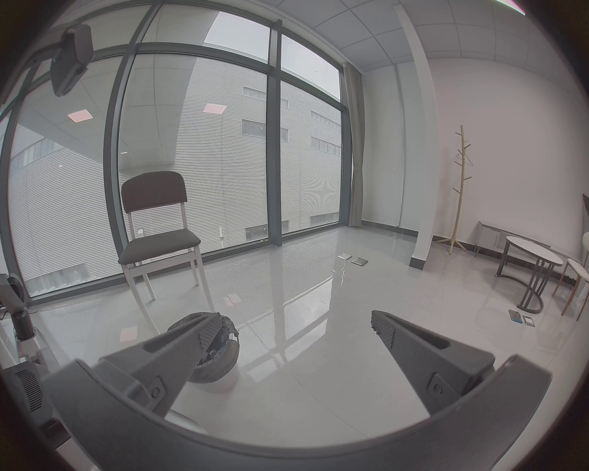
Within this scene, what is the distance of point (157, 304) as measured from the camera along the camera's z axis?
774mm

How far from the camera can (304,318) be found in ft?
2.612

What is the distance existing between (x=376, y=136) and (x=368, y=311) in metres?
2.706

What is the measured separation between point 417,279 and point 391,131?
232.5cm

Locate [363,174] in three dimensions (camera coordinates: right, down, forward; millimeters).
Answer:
(1213, -1094, 2574)

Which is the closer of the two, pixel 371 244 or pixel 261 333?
pixel 261 333

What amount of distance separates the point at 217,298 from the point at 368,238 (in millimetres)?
1947

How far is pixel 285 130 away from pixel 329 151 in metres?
0.862

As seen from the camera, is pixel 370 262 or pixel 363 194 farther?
pixel 363 194

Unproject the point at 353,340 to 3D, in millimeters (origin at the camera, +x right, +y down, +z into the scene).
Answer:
(276, 491, 639)

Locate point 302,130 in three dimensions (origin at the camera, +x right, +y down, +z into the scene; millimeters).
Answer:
(100, -1363, 1833)

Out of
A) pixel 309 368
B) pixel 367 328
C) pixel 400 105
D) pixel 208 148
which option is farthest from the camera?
pixel 400 105

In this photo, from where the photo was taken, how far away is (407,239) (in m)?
2.017

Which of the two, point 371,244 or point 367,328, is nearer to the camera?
point 367,328

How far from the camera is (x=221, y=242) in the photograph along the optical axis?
4.968ft

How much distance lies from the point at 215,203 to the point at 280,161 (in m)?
0.788

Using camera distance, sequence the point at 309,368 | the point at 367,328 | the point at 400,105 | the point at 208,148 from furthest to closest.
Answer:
the point at 400,105, the point at 208,148, the point at 367,328, the point at 309,368

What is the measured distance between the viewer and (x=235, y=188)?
1498 mm

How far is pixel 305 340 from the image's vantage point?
0.655 m

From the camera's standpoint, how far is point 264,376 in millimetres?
481

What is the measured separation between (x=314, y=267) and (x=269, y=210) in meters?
0.841

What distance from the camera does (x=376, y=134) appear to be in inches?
86.78

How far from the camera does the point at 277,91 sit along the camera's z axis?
1337mm
